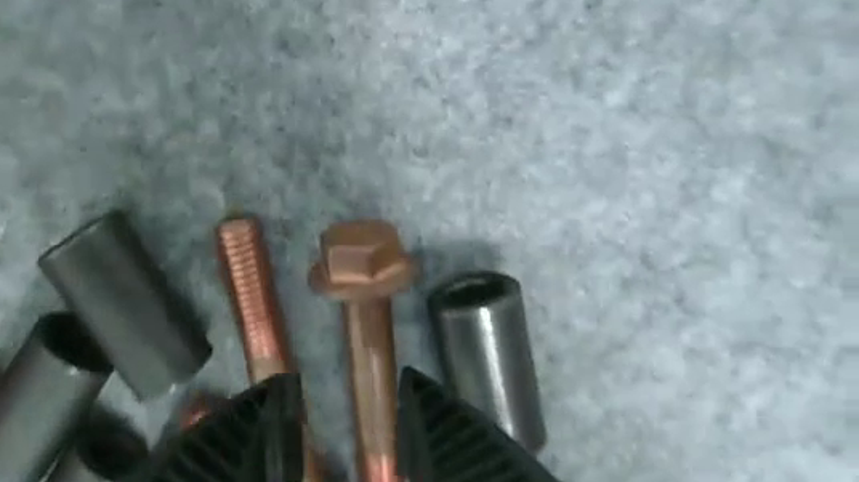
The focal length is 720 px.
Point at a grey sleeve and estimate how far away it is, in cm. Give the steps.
Location: (491, 354)
Edges: (445, 372), (532, 357)
Apparent size = √((532 - 445)² + (372 - 357)²) = 88 px
True size ≈ 1.6 cm
Depth = focal length · true size / apparent size = 720 · 1.6 / 88 = 13.1 cm
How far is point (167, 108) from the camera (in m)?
0.138
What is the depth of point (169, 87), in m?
0.137
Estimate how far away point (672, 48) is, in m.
0.130
